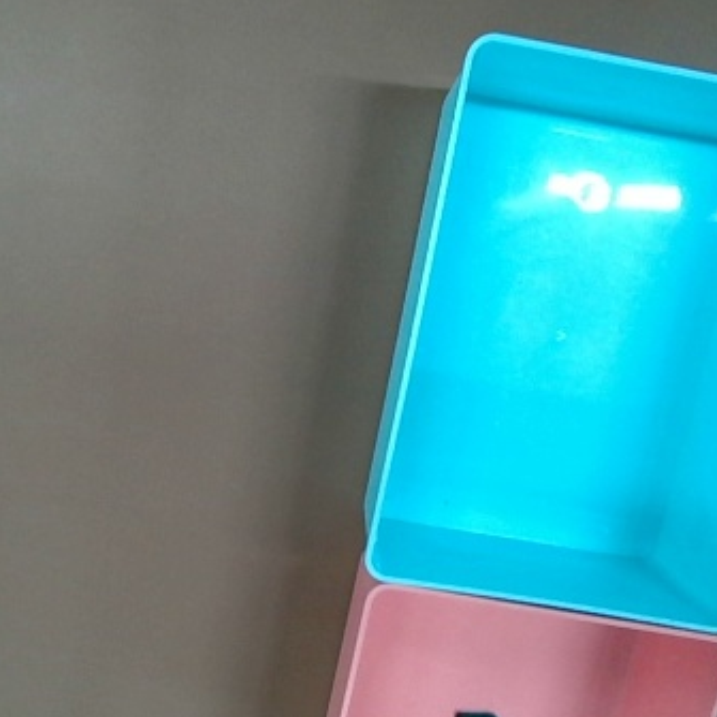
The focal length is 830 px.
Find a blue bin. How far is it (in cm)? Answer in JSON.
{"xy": [639, 227], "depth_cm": 56.6}
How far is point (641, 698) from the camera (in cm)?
60.8
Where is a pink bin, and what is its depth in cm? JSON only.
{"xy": [604, 703], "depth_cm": 63.3}
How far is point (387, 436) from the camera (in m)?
0.51
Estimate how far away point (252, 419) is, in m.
0.59
